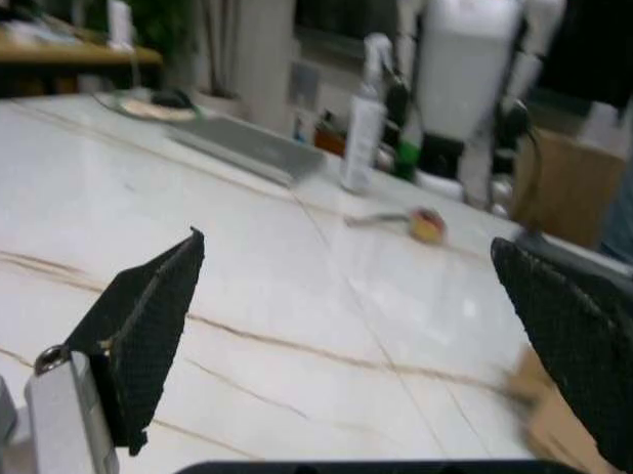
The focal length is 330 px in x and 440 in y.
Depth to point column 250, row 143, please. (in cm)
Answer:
70.2 centimetres
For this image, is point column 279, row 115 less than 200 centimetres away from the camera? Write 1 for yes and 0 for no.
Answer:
0
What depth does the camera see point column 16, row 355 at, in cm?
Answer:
25.3 centimetres
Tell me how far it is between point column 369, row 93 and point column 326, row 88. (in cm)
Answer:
199.2 centimetres
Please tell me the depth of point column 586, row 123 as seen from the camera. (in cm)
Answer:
186.9 centimetres
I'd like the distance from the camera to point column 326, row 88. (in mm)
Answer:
2479 millimetres
